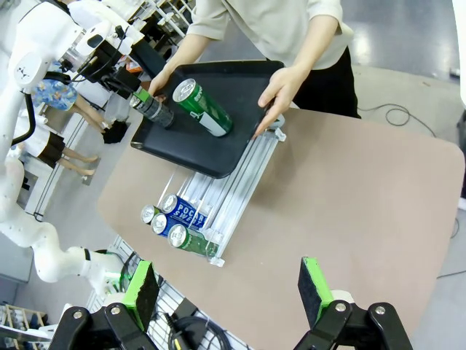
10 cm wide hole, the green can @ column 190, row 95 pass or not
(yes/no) Yes.
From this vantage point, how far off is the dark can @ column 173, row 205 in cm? 60.3 cm.
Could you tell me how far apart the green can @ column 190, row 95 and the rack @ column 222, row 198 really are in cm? 32.2 cm.
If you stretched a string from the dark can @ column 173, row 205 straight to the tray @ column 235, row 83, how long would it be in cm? 32.4 cm.
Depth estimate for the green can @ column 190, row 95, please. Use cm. 46.7 cm.
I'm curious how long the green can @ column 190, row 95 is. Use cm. 14.1 cm.
